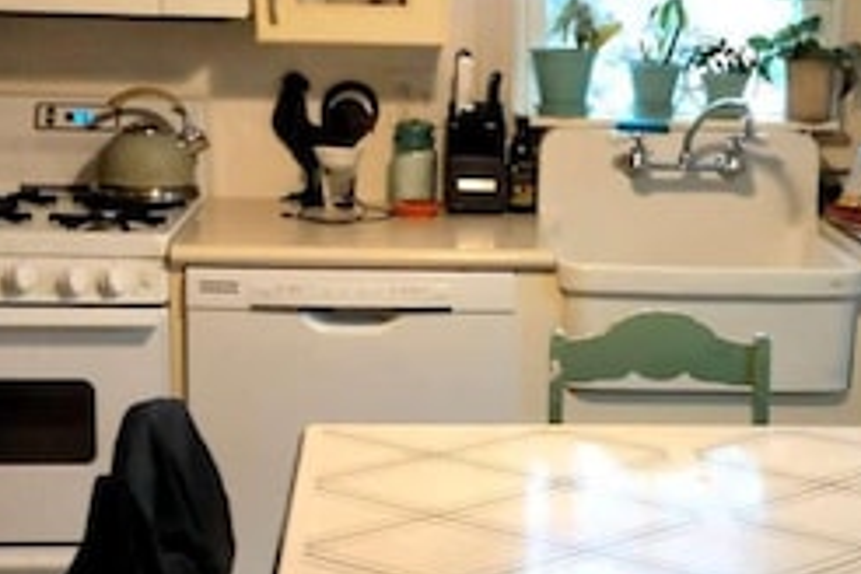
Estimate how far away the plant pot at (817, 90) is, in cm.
379.1
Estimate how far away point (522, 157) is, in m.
3.73
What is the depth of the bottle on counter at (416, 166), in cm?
366.6
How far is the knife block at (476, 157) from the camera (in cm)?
367.6
